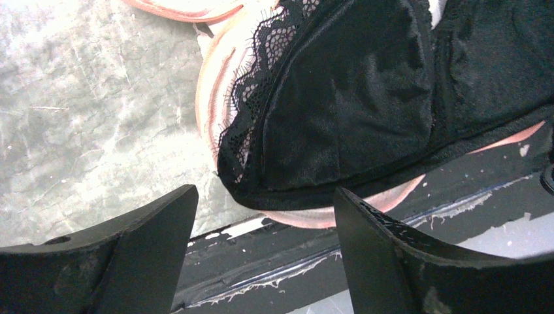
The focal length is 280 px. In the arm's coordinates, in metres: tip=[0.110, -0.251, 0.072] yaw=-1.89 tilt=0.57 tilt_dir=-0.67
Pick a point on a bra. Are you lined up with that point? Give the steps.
Bra: at (372, 95)
Where the gripper would land: (260, 180)
Offset right in the image ≈ 0.078 m
Offset up in the image ≈ 0.045 m
Image right, in the arm's axes = (cos(yaw), sin(yaw)) = (cos(-1.89), sin(-1.89)) = (-0.314, -0.949)
Image up, in the arm's axes = (-sin(yaw), cos(yaw)) = (0.949, -0.314)
Move = offset right · image right + offset up · image up = 0.078 · (-0.314, -0.949) + 0.045 · (0.949, -0.314) = (0.018, -0.088) m
Goal = tip + move = (0.110, -0.251) + (0.018, -0.088) = (0.128, -0.339) m
Length of the move = √(0.018² + (-0.088)²) = 0.090 m
Lined up (within 0.02 m)? 0.090 ≥ 0.02, so no
